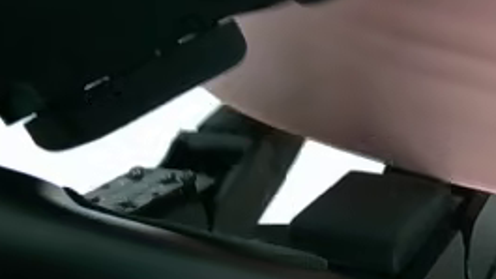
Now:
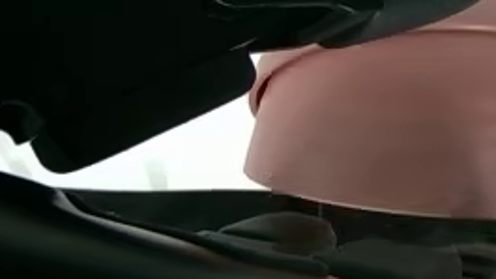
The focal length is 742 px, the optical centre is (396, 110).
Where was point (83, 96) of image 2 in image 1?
on the gripper
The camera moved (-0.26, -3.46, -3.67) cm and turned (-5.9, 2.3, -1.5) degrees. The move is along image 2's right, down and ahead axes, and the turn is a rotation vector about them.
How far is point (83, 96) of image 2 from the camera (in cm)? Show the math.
Match in image 1: it moves with the camera, so can't triangulate
Depth by eye ≈ 7.8 cm
